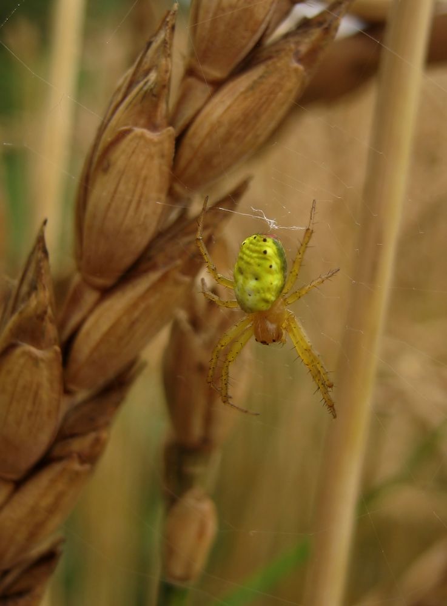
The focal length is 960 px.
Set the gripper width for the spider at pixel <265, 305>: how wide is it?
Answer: 0.7 centimetres
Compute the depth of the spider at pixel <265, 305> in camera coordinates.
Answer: 4.7 centimetres
